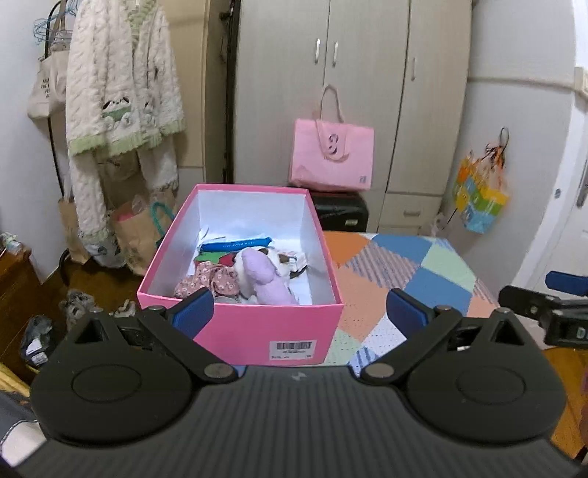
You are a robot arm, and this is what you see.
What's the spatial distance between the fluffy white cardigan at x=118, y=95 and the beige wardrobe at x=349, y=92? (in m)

My estimate is 0.874 m.

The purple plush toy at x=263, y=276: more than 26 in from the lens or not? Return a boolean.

false

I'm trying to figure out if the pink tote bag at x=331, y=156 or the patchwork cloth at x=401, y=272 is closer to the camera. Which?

The patchwork cloth.

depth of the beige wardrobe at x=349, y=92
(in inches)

Roughly 39.8 in.

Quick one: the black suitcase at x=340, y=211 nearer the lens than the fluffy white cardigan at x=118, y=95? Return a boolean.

false

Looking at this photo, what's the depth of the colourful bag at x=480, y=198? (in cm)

Roughly 84.0 cm.

